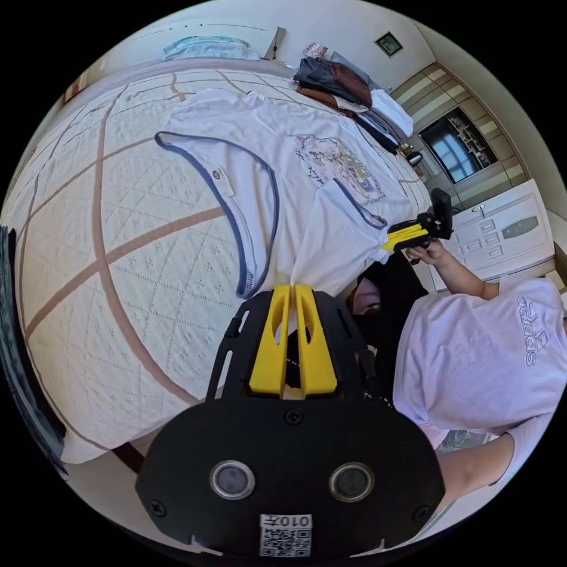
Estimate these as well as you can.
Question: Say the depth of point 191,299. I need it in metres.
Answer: about 0.136 metres

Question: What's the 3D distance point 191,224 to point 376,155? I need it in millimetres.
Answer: about 619 millimetres

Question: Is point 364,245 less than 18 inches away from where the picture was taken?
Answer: yes

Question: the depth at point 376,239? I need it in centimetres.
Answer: about 25.8 centimetres

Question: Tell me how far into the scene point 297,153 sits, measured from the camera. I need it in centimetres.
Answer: about 22.8 centimetres

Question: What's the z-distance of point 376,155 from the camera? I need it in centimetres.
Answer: about 41.9 centimetres

